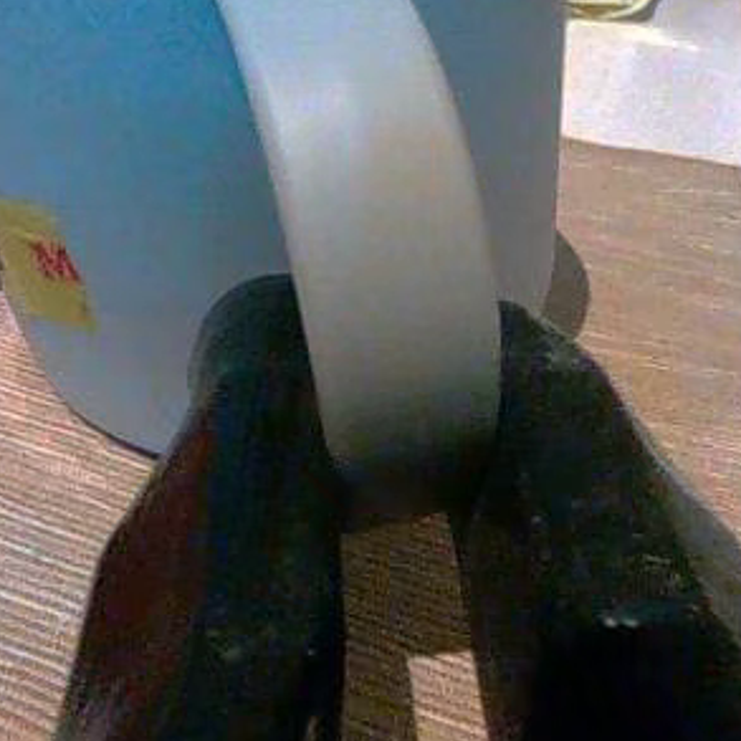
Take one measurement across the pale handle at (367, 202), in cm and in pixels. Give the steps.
True span ≈ 1.3 cm
Edge pixels: (281, 224), (474, 175)
Span in pixels = sqrt((474 - 281)^2 + (224 - 175)^2) = 199 px
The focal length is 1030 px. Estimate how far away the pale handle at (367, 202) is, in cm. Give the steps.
Depth = focal length * true span / span in pixels = 1030 * 1.3 / 199 = 6.7 cm
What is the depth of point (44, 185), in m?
0.107
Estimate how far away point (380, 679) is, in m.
0.101
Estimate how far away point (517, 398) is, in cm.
7.4
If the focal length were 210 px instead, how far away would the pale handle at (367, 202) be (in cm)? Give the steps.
Depth = focal length * true span / span in pixels = 210 * 1.3 / 199 = 1.4 cm
